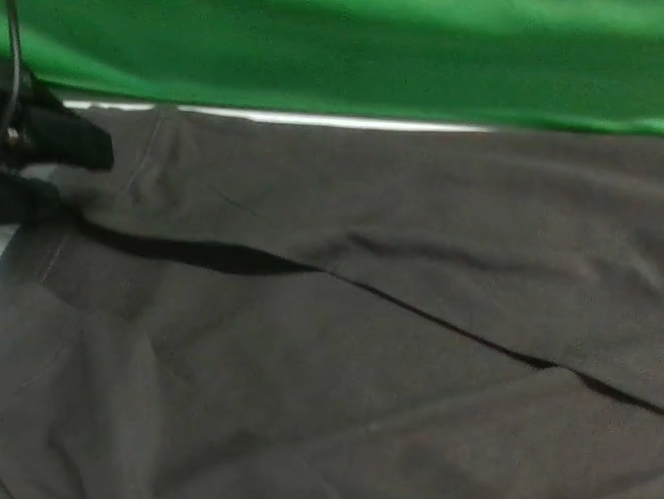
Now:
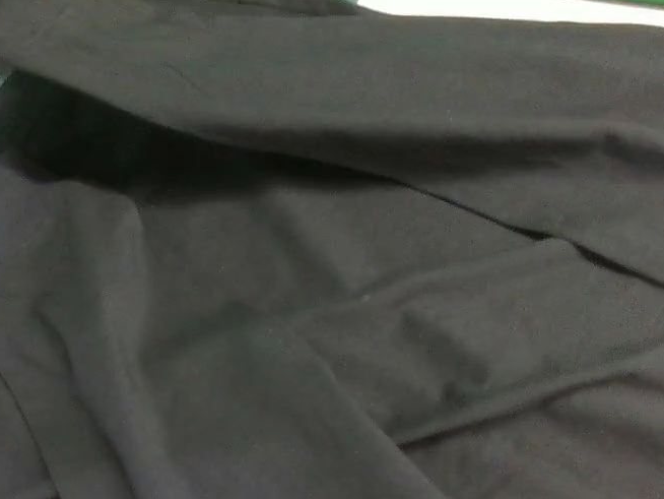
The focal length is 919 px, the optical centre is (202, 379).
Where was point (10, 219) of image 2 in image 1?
[28, 350]
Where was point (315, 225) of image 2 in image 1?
[322, 354]
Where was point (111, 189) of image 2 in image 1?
[125, 320]
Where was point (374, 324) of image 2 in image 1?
[381, 453]
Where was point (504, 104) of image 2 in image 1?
[501, 237]
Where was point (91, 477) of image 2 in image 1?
out of view
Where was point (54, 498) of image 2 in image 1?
out of view
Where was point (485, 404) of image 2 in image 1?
out of view
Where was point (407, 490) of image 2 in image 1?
out of view
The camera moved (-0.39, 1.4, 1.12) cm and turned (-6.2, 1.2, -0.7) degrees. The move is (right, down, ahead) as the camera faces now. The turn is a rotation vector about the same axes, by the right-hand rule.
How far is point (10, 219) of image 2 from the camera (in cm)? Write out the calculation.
In image 1: (28, 350)
Lens distortion: small
Corrected for the turn = (28, 350) rotated by (6.2, -1.2, 0.7) degrees = (7, 247)
Parallax in y = 247 − 219 = 28 px
Pixels from centre = 247 − 379 = -132 px
Depth = (focal length × move down − pixels from centre × move ahead) / parallax = (919 × 1.4 − (-132) × 1.12) / 28 = (1286.6 − (-147.84)) / 28 = 1434.44 / 28 = 51.2 cm
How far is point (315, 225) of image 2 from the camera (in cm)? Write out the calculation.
In image 1: (322, 354)
Lens distortion: small
Corrected for the turn = (322, 354) rotated by (6.2, -1.2, 0.7) degrees = (304, 255)
Parallax in y = 255 − 225 = 30 px
Pixels from centre = 255 − 379 = -124 px
Depth = (focal length × move down − pixels from centre × move ahead) / parallax = (919 × 1.4 − (-124) × 1.12) / 30 = (1286.6 − (-138.88)) / 30 = 1425.48 / 30 = 47.5 cm
